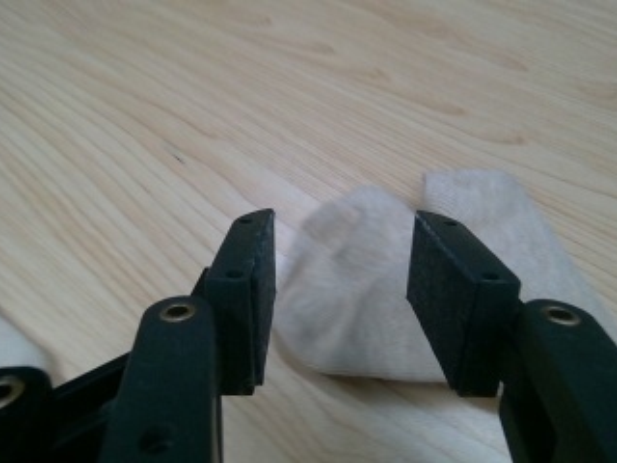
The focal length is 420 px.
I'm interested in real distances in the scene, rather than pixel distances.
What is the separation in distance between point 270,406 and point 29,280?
0.348 ft

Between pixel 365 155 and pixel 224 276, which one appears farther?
pixel 365 155

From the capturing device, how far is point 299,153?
0.200 metres

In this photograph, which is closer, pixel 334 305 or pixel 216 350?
pixel 216 350

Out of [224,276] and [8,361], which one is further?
[8,361]

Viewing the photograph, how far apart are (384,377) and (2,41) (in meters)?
0.287

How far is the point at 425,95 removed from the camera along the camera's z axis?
0.738 feet

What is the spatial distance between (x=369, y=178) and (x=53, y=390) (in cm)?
15.4

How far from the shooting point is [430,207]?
17.7 cm

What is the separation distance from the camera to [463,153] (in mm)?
201

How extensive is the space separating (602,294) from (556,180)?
0.058 meters

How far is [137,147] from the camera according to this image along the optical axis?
0.662 feet

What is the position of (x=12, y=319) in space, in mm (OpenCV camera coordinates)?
(-109, 32, 153)

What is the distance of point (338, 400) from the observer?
5.42 inches

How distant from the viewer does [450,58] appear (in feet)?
0.798

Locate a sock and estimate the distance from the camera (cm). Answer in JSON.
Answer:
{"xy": [365, 290], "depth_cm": 15.2}

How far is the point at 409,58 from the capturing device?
0.797ft

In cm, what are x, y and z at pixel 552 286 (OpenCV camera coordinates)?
(9.4, 2.1, 16.1)
